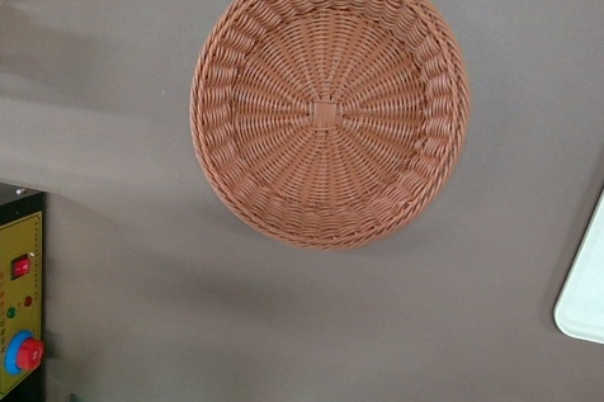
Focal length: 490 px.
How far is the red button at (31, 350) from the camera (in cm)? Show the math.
True span: about 4.0 cm
Edge pixels: (25, 369), (35, 339)
Span in the image = sqrt((35 - 25)^2 + (369 - 339)^2) = 32 px
Distance from the camera = focal length * true span / span in the image = 490 * 4.0 / 32 = 61.2 cm
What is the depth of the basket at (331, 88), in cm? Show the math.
True span: about 28.9 cm
Edge pixels: (190, 104), (467, 104)
Span in the image = 467 - 190 = 277 px
Distance from the camera = focal length * true span / span in the image = 490 * 28.9 / 277 = 51.1 cm
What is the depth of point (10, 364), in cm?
61.8
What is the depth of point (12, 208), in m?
0.57
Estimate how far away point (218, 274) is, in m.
0.65
